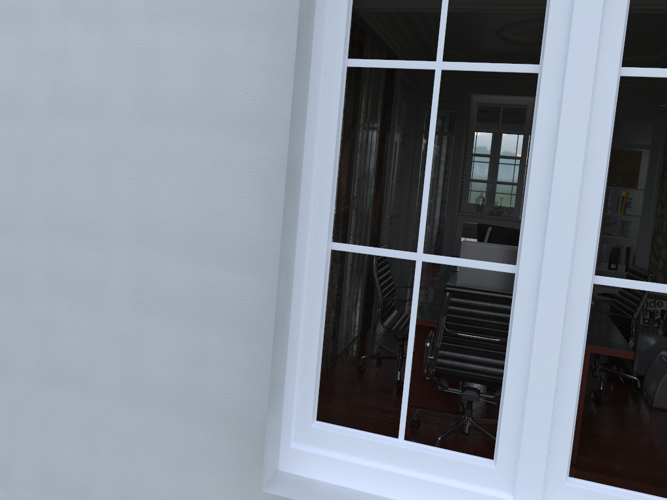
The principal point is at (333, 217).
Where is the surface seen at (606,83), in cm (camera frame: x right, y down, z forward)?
(70, -35, 148)

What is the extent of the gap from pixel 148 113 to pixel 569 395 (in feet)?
5.27

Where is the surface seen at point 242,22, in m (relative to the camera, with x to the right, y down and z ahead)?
(-0.30, -0.64, 1.90)

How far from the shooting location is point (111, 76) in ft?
6.76

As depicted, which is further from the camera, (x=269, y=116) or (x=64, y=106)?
(x=64, y=106)

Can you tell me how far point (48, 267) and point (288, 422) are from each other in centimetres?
112

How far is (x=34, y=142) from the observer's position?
2176 millimetres

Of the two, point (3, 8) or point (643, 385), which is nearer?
point (3, 8)

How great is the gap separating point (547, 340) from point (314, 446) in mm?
773

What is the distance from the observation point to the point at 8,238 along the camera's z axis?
2.24 meters

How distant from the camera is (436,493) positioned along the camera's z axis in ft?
5.45

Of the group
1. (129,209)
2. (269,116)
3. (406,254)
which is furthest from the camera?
(129,209)

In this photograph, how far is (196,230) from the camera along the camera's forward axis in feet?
6.54

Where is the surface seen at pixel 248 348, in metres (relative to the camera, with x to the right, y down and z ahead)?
(-0.29, 0.45, 1.96)

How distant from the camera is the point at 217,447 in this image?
2023 mm

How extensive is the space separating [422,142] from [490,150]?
0.90m

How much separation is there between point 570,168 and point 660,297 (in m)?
4.44

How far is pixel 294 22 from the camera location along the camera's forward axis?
184cm

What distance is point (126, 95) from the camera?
205 centimetres

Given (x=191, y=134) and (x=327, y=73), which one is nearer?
(x=327, y=73)

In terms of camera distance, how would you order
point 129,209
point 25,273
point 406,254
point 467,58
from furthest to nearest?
point 467,58, point 25,273, point 129,209, point 406,254

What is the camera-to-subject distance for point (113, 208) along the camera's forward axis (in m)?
2.09

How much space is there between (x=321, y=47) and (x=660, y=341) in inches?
178
